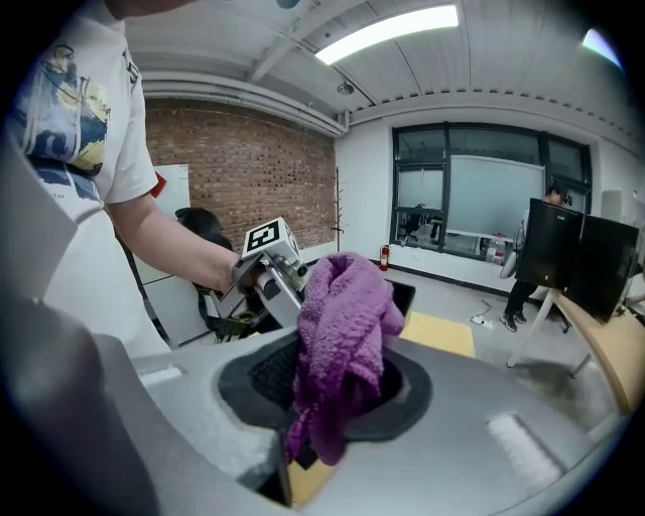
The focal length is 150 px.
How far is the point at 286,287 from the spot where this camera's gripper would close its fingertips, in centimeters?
6.5

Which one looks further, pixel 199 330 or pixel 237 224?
pixel 237 224

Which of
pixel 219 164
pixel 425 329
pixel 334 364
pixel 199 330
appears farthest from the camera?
pixel 219 164

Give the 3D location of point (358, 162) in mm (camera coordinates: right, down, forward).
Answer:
(512, -1573, 2342)

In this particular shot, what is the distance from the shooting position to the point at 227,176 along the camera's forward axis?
4.613ft

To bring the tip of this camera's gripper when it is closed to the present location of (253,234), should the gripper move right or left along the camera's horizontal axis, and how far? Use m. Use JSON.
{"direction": "left", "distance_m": 0.106}

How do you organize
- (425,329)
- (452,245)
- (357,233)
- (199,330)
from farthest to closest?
(357,233)
(452,245)
(199,330)
(425,329)

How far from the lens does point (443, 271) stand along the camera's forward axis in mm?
1952

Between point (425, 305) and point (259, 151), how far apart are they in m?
2.69

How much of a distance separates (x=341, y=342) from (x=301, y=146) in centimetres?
260.1

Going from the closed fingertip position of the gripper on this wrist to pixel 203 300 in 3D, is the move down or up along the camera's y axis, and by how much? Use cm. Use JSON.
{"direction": "down", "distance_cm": 21.4}

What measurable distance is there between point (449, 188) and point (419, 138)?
93.3 cm

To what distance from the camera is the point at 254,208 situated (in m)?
1.74

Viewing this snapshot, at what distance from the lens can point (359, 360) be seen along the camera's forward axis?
0.210 feet

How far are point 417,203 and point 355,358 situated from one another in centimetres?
268.9

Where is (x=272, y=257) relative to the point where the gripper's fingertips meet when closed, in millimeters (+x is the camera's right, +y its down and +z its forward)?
(-67, -50, 92)

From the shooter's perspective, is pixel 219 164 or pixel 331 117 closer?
pixel 219 164

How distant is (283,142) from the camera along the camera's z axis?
1.78 meters

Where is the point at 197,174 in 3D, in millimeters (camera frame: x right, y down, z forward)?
(-1326, -819, 1166)

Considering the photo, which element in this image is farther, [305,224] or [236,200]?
[305,224]

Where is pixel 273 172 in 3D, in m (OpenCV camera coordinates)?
(-0.713, -1.086, 1.808)

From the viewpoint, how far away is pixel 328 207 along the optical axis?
2.71m

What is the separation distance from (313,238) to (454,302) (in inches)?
88.30

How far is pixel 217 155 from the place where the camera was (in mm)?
1258

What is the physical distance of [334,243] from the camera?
304.9 centimetres

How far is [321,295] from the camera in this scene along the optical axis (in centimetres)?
9.3

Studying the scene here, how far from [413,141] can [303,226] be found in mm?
2256
